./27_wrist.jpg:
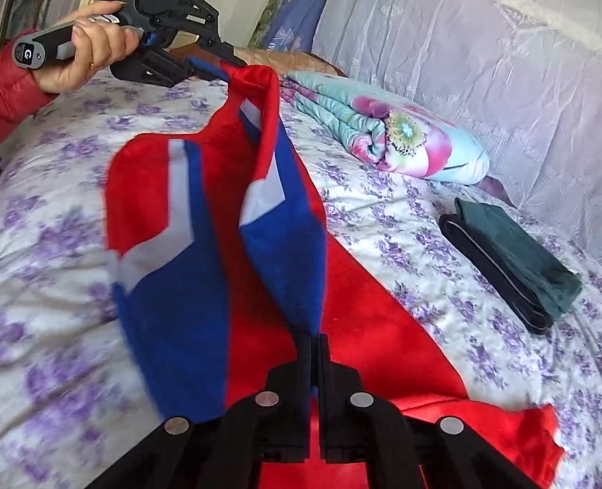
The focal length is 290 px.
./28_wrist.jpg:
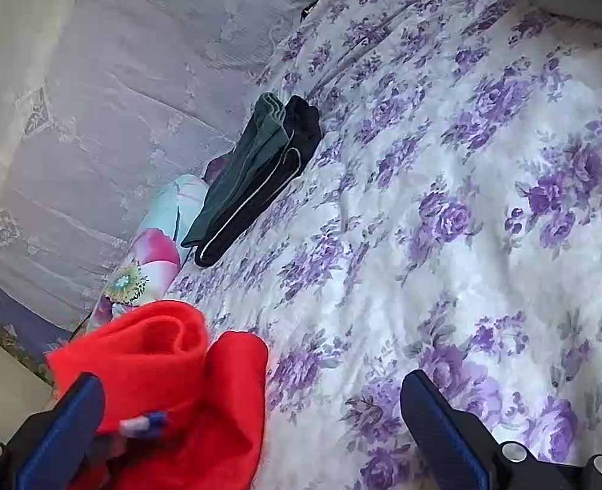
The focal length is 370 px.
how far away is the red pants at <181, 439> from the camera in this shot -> 16.9 cm or so.
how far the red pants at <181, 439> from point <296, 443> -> It comes to 6.6 cm.
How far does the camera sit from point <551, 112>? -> 13.7 cm from the camera.
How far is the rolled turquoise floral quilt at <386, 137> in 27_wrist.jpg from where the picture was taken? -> 46.1 cm, roughly.
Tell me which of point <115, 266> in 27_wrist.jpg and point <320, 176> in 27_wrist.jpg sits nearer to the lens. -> The nearer one is point <115, 266> in 27_wrist.jpg.
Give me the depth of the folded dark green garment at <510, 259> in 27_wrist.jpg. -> Somewhere near 35.1 cm.
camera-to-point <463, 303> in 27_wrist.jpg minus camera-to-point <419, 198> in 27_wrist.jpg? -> Just about -18.4 cm.
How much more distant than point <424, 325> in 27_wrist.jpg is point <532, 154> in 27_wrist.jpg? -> I'd say 30.5 cm.
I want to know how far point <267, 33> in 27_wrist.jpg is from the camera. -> Estimated at 132.7 cm.
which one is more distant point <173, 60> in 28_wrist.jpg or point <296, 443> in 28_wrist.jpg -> The more distant is point <173, 60> in 28_wrist.jpg.
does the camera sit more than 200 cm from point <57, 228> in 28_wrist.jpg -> No.
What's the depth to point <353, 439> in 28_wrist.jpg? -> Its depth is about 12.9 cm.
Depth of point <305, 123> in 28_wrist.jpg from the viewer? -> I'd estimate 51.9 cm.
